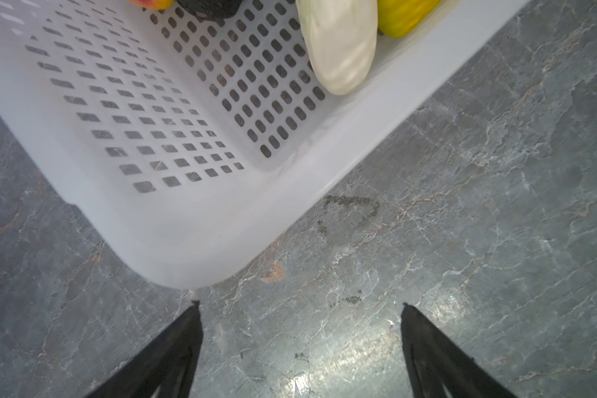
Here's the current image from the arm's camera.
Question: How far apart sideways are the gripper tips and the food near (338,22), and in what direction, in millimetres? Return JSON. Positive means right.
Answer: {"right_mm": 21}

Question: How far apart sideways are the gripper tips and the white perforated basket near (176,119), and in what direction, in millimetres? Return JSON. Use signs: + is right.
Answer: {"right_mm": -78}

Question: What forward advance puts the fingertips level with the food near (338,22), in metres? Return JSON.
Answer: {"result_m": 0.079}

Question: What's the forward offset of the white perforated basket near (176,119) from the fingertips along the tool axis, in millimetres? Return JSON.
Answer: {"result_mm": 87}

